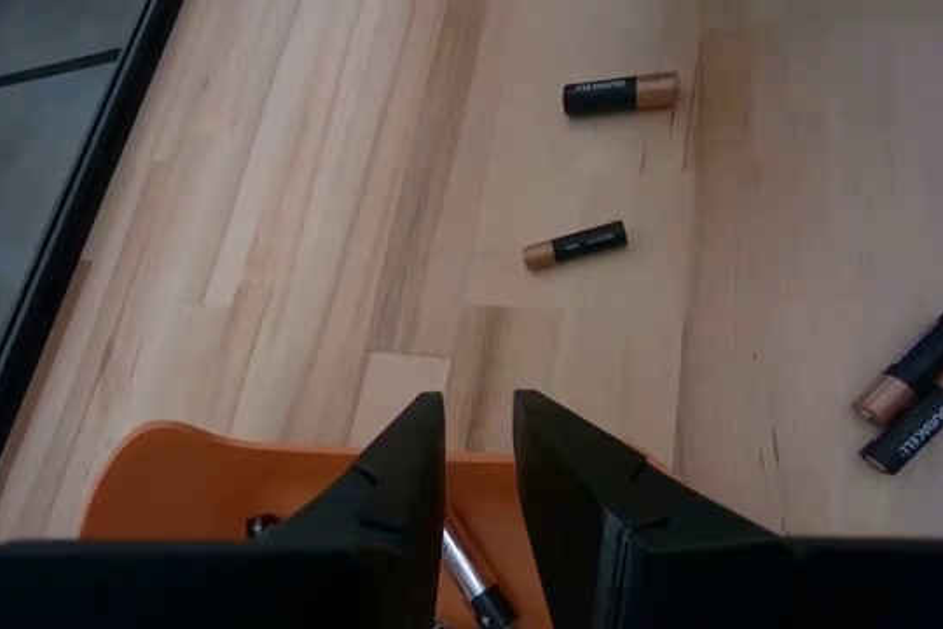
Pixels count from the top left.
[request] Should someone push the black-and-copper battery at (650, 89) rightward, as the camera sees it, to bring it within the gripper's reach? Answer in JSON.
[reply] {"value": "no"}
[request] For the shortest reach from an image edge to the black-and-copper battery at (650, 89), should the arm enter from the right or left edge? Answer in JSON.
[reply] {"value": "right"}
